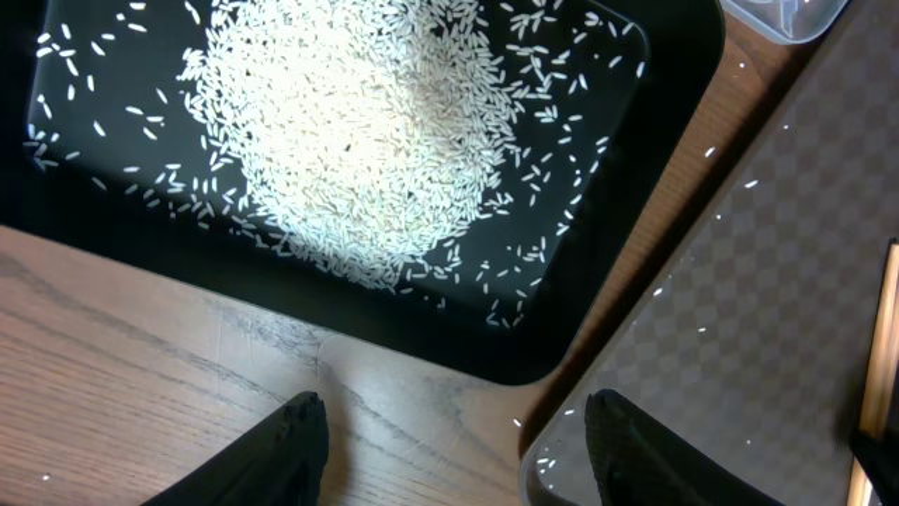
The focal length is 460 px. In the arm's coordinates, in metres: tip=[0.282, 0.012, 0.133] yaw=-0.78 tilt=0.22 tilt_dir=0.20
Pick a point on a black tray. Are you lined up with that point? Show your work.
Black tray: pixel (54, 205)
Where the gripper would land: (417, 243)
Offset right in the image: about -0.161 m
Offset up in the image: about 0.023 m
Image right, in the arm's axes = (cos(yaw), sin(yaw)) = (cos(-0.78), sin(-0.78)) = (0.711, -0.703)
Image up, in the arm's axes = (-sin(yaw), cos(yaw)) = (0.703, 0.711)
Move = offset right * image right + offset up * image up = -0.161 * (0.711, -0.703) + 0.023 * (0.703, 0.711) = (-0.098, 0.130) m
New position = tip + move = (0.282, 0.012) + (-0.098, 0.130) = (0.184, 0.142) m
Distance to move = sqrt((-0.098)^2 + 0.130^2) = 0.163 m
Lined up (within 0.02 m)? 0.163 >= 0.02, so no
